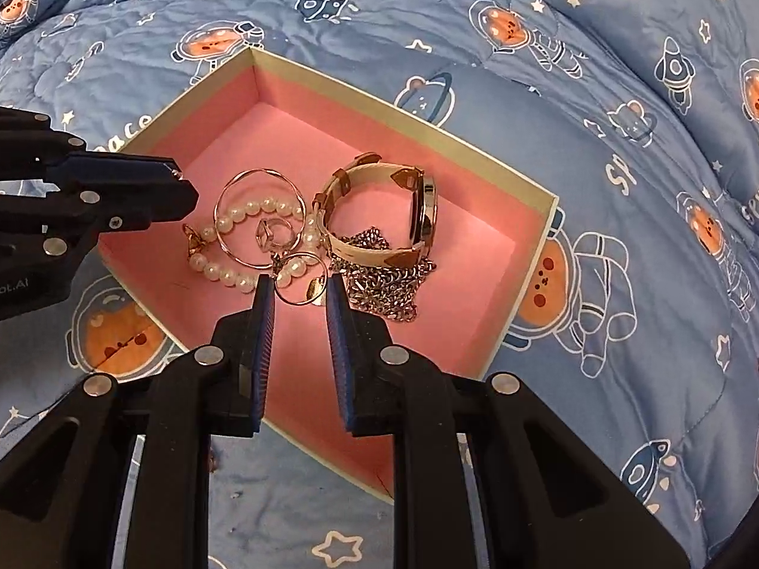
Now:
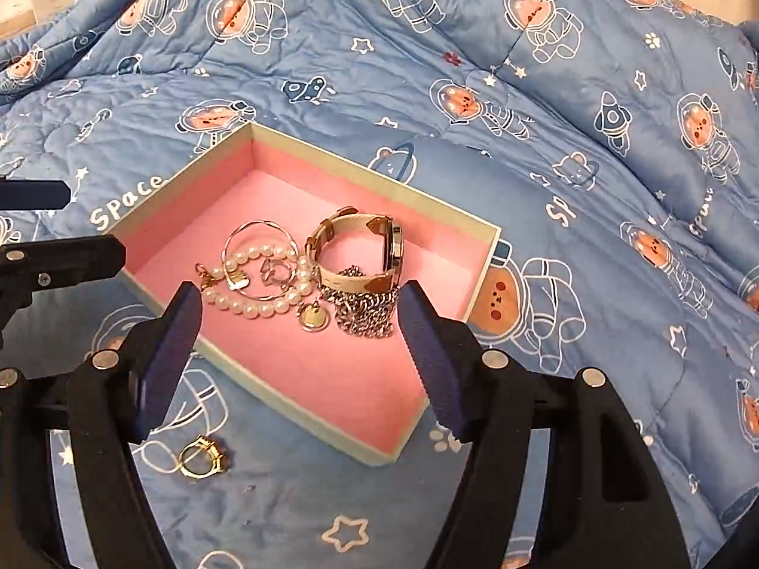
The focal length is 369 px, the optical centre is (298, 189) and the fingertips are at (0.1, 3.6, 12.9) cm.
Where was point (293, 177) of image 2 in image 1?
[304, 112]
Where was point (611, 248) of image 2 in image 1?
[670, 227]
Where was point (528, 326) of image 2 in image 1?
[574, 317]
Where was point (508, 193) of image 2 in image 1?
[562, 145]
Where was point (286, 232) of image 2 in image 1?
[292, 183]
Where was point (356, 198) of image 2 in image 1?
[380, 141]
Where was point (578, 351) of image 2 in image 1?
[625, 353]
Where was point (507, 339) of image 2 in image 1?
[548, 333]
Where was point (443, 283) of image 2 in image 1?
[482, 254]
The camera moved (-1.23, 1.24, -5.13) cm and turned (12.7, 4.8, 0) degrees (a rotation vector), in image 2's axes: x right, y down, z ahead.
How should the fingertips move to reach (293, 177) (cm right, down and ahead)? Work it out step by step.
Match in image 1: (304, 112)
Lens distortion: small
Without the rotation = (304, 112) rotated by (-12.7, -4.8, 0) degrees = (273, 195)
Parallax in x = 273 - 293 = -20 px
Pixels from centre = 273 - 298 = -25 px
Depth = (focal length · move right - pixels from centre · move ahead) / parallax = (369 · (-1.23) - (-25) · (-5.13)) / (-20) = (-453.87 - 128.25) / (-20) = -582.12 / (-20) = 29.1 cm
Right of the camera = (x - centre x) · depth / focal length = (293 - 298) · 29.1 / 369 = -0.4 cm
Down from the camera = (y - centre y) · depth / focal length = (177 - 189) · 29.1 / 369 = -0.9 cm
Offset = (right, down, depth) - fingertips = (-0.4, -0.9, 29.1) - (0.1, 3.6, 12.9) = (-0.5, -4.5, 16.2) cm
If I closed now, would that point be between the fingertips? no
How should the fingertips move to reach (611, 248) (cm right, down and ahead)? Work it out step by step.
Match in image 1: (670, 227)
Lens distortion: too large to triangulate
Estimated depth ≈ 20.7 cm
Right of the camera ≈ 24.6 cm
Down from the camera ≈ 4.6 cm
Offset = (right, down, depth) - fingertips = (24.6, 4.6, 20.7) - (0.1, 3.6, 12.9) = (24.5, 1.0, 7.8) cm
If I closed now, would that point be between the fingertips? no
